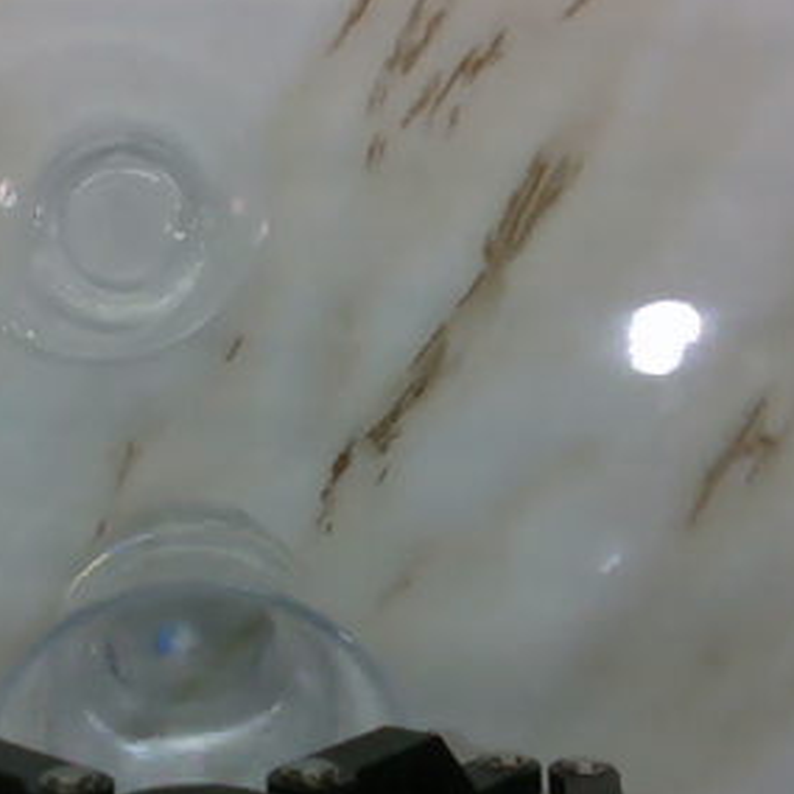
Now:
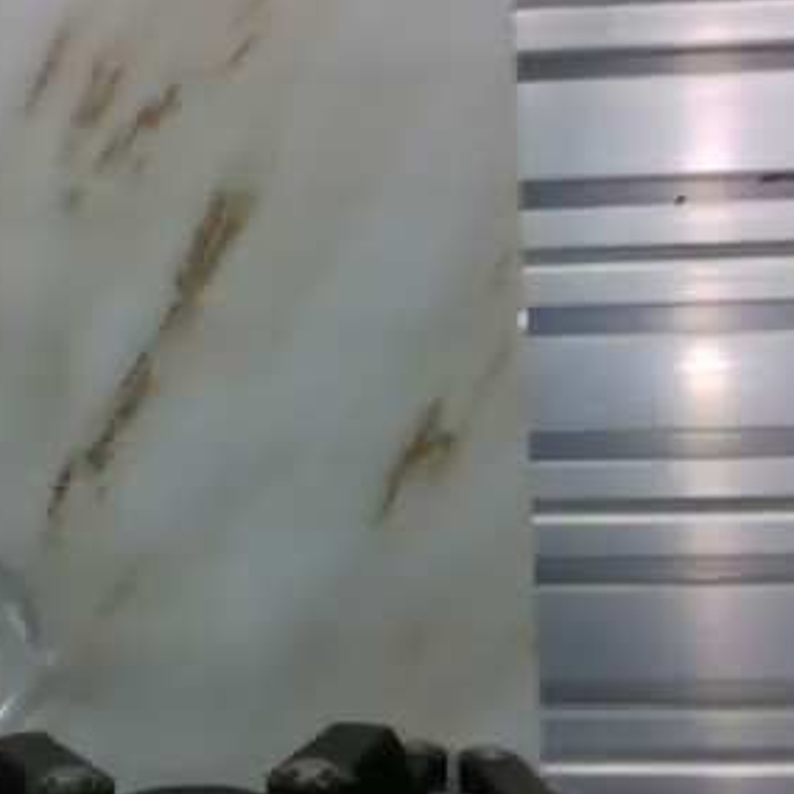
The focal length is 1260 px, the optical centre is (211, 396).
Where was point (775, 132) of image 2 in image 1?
out of view
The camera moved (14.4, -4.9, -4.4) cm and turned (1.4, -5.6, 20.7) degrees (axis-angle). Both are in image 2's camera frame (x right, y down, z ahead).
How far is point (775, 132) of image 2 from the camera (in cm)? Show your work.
In image 1: out of view, so can't triangulate
Depth by eye ≈ 39.1 cm
